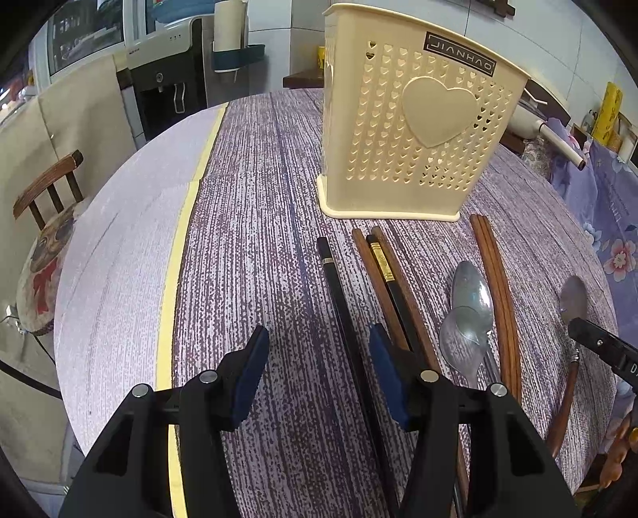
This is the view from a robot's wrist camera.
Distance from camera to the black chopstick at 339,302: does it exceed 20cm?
no
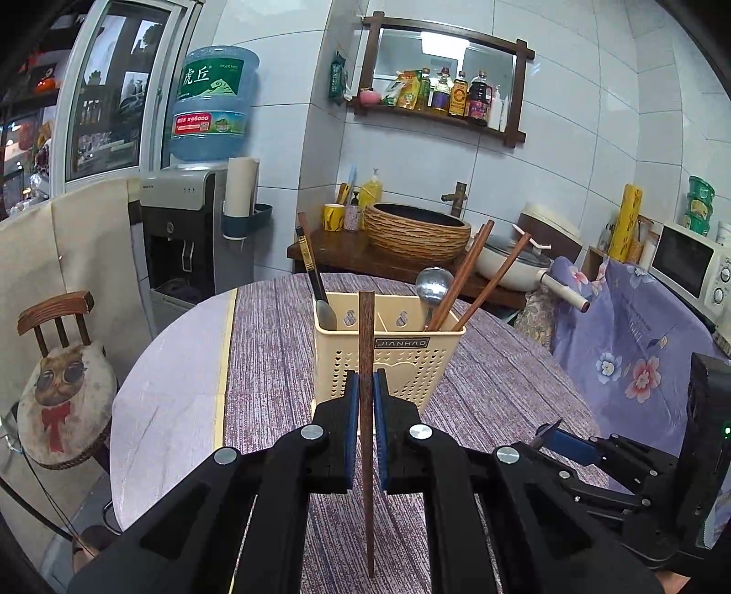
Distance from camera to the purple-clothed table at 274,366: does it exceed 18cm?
yes
